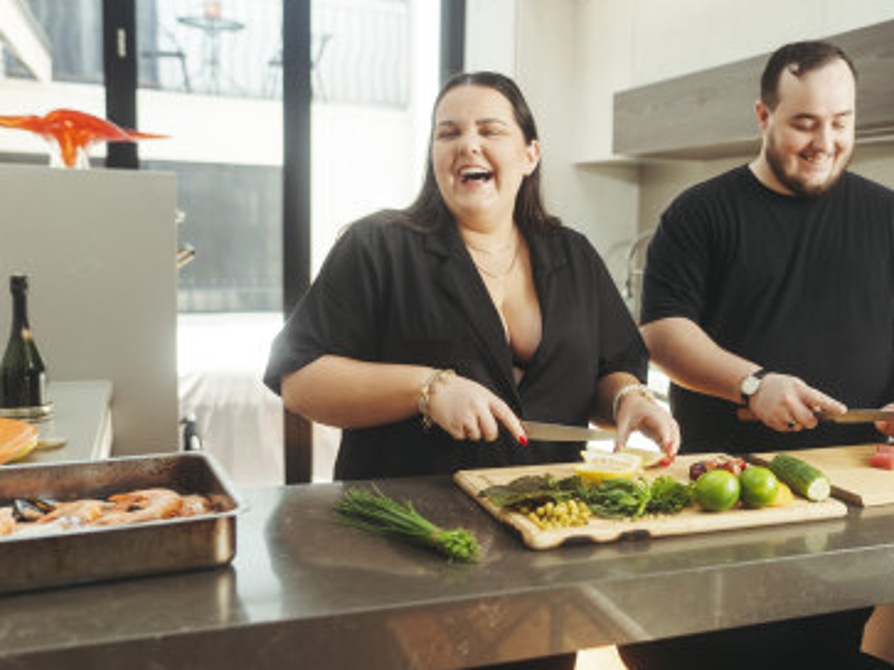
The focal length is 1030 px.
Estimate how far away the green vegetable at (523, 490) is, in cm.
127.7
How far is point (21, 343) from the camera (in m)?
2.188
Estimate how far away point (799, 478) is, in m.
1.371
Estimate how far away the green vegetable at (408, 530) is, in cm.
114.9
